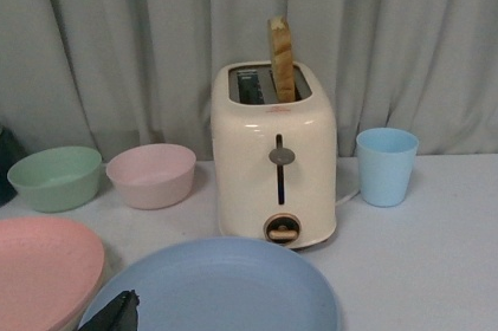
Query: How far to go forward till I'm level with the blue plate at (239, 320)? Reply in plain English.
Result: Along where the gripper points, the separation between its tips and the blue plate at (239, 320) is 24.7cm.
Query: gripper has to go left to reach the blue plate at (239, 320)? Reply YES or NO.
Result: YES.
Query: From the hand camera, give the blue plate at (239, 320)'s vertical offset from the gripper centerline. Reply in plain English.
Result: In the wrist view, the vertical jog that puts the tool tip in line with the blue plate at (239, 320) is 26.3cm down.
